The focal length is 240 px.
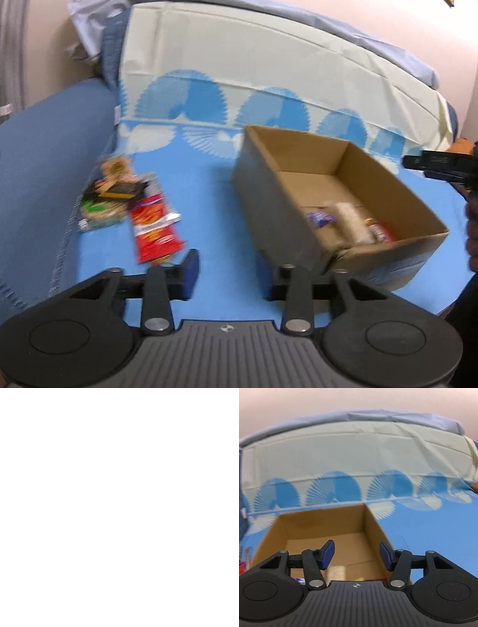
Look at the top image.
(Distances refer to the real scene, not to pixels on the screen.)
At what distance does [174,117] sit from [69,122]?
361 millimetres

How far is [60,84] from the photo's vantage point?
0.65m

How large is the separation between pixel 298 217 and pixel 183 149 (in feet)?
1.43

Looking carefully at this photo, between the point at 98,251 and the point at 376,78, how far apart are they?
103.0 cm

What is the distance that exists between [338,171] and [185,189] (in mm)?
372

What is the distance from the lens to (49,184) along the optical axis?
0.23m

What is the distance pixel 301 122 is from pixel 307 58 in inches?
8.73

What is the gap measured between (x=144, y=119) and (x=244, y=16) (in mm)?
435

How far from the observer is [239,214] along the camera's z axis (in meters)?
0.43

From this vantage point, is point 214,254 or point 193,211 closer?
point 214,254

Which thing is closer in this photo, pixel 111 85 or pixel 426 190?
pixel 111 85

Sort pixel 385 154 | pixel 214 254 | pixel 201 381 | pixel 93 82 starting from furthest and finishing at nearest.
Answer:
pixel 385 154 → pixel 93 82 → pixel 214 254 → pixel 201 381

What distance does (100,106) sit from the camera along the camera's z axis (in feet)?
1.48

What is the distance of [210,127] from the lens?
687mm

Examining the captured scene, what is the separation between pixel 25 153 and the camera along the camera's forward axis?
20.5 cm

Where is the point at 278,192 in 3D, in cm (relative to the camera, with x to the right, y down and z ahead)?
(5.0, -0.2, 30.0)

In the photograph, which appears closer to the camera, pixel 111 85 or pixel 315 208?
pixel 315 208

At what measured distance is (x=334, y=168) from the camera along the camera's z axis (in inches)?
22.13

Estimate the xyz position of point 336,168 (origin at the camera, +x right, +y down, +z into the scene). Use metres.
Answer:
(0.244, -0.065, 0.561)

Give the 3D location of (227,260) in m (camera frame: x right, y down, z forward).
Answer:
(-0.016, 0.095, 0.335)

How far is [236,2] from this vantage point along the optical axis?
0.56 m

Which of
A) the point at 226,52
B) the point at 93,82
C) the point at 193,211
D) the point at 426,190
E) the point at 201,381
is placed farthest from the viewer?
the point at 426,190

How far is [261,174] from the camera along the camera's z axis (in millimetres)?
356
